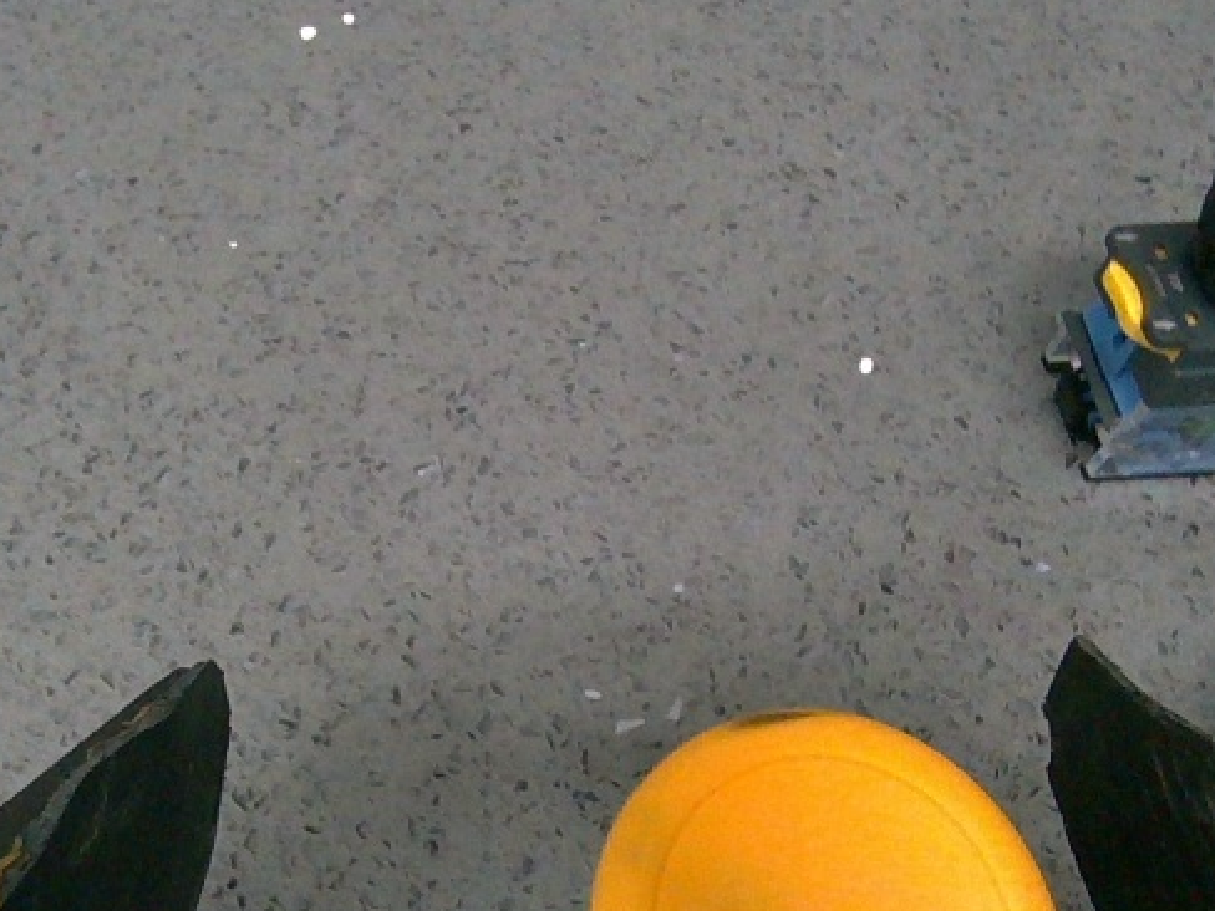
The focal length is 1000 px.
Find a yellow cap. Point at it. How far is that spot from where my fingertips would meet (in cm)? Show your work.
Where the fingertips would meet: pixel (616, 687), depth ≈ 10.2 cm
Yellow cap: pixel (815, 892), depth ≈ 7.8 cm
Ahead = object depth - fingertip depth = 7.8 - 10.2 = -2.4 cm
Right of the fingertips ≈ 1.4 cm
Down from the fingertips ≈ 1.1 cm
Straight-line distance = √(ahead² + right² + down²) = √((-2.4)² + 1.4² + 1.1²) = 3.0 cm
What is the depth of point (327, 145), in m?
0.243
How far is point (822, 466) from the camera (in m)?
0.187
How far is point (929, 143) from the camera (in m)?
0.232
